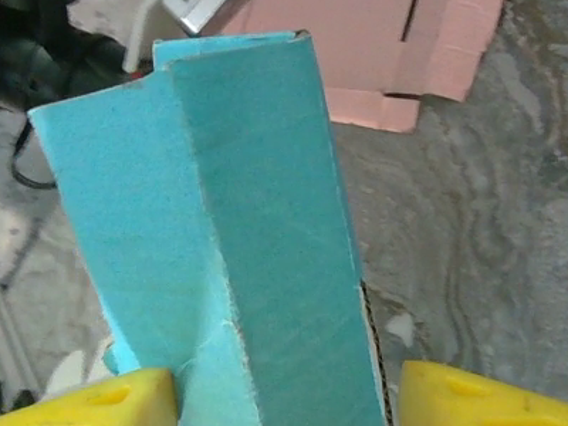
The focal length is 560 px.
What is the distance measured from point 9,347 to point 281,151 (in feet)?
2.386

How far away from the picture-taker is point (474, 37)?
0.380 m

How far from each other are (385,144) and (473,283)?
127mm

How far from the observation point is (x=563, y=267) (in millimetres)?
307

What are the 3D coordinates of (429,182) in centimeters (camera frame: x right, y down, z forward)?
(10.0, -2.1, 38.0)

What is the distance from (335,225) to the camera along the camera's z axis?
8.7cm

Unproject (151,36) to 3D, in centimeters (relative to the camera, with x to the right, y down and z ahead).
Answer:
(-6.4, -8.5, 26.2)

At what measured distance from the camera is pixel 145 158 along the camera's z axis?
0.252 feet

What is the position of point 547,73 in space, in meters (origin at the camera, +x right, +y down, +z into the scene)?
(0.168, -0.089, 0.347)

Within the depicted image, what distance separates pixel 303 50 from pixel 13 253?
31.75 inches

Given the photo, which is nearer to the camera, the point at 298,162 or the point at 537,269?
the point at 298,162

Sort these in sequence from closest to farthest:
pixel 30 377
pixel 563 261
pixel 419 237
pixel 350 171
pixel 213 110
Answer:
pixel 213 110, pixel 563 261, pixel 419 237, pixel 350 171, pixel 30 377

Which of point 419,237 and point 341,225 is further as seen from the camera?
point 419,237

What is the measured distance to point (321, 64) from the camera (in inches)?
18.33

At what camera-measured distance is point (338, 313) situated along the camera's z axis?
0.090 metres

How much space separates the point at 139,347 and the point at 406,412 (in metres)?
0.045

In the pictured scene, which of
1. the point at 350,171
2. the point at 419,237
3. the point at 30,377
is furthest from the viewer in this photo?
the point at 30,377

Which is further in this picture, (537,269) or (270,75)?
(537,269)

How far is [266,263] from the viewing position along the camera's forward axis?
81 mm

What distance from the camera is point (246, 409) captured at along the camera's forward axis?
8.4 cm

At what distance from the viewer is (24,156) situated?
73.5 centimetres
